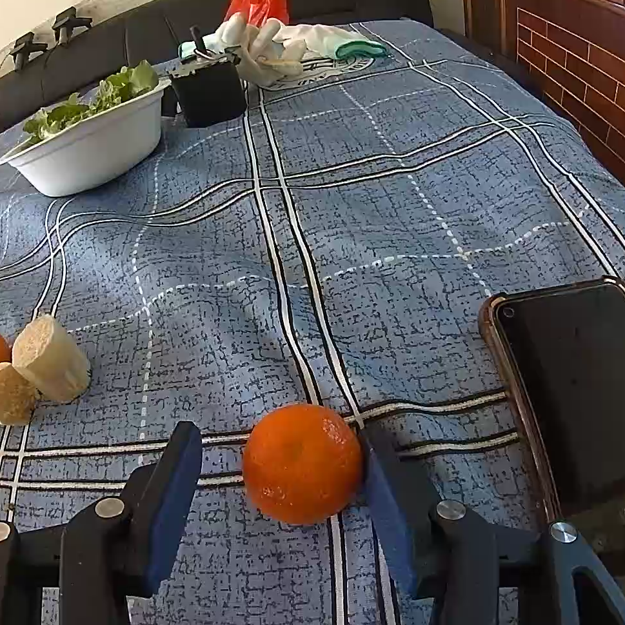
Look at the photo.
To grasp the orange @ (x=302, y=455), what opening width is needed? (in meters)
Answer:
approximately 0.034 meters
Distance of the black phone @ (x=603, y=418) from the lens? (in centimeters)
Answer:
approximately 9.7 centimeters
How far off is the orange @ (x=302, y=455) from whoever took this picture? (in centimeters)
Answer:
approximately 10.2 centimeters
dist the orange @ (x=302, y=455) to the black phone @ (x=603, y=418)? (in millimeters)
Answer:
approximately 103 millimeters
